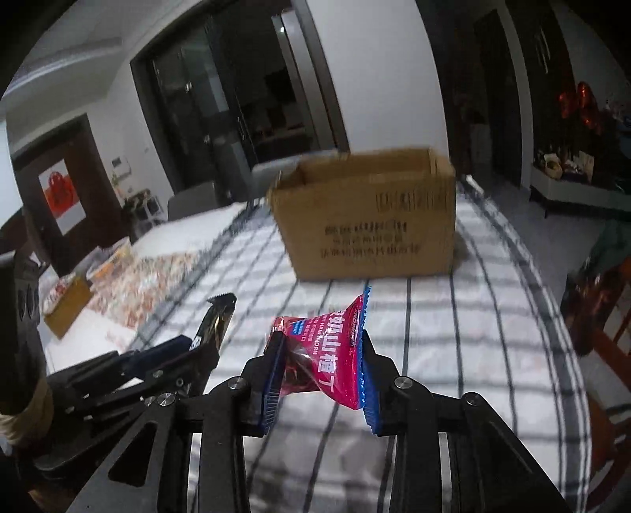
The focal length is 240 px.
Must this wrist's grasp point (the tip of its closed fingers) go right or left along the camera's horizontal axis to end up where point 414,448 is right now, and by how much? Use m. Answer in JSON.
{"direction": "right", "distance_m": 0.024}

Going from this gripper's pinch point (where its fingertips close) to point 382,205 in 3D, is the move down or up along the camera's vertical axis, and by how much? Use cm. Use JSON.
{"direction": "up", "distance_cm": 11.3}

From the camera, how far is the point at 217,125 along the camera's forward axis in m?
1.48

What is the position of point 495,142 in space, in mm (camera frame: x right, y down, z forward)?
(2317, -1704, 2237)

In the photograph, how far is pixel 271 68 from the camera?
101.94 inches

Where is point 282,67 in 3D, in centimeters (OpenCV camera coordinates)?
(-53.7, -296.0, 256.2)

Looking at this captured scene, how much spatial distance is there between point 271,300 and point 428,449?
0.34m

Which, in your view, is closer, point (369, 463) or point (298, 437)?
point (369, 463)

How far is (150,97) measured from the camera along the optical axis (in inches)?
51.05

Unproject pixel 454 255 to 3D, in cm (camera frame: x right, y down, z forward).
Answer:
(21.2, -2.6, 33.8)

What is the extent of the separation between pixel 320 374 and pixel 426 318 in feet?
0.70

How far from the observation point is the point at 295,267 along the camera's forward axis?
14.34 inches

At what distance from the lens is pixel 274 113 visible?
3.21 metres

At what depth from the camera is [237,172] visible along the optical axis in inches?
67.82

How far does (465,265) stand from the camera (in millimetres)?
317

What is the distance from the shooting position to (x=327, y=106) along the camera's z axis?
118.5 centimetres

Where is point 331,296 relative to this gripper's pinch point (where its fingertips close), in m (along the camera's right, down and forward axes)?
(0.016, -0.001, 0.213)

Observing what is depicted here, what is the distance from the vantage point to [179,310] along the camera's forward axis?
0.41m

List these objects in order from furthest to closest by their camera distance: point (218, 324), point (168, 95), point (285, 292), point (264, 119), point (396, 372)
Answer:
point (264, 119) > point (168, 95) > point (285, 292) > point (218, 324) > point (396, 372)

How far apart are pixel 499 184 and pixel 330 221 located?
283.4cm

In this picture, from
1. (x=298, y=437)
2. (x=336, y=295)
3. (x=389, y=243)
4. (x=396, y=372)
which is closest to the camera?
(x=396, y=372)

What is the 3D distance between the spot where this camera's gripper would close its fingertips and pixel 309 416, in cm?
13.7

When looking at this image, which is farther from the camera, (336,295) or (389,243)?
(336,295)

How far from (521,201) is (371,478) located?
8.540ft

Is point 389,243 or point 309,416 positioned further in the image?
point 389,243

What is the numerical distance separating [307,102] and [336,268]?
1.53 m

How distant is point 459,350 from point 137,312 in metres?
0.63
